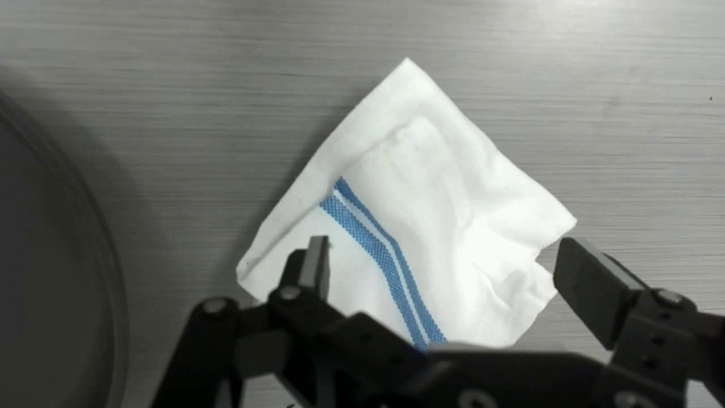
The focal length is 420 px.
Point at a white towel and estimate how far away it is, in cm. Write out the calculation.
Pixel: (439, 220)
Edges: (311, 159), (514, 341)
Span in the image = √((514 - 311)² + (341 - 159)²) = 273 px
Real span ≈ 16.7 cm
Depth = focal length × real span / span in the image = 420 × 16.7 / 273 = 25.7 cm
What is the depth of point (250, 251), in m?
0.247
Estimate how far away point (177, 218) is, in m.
0.252
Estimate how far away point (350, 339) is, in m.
0.090
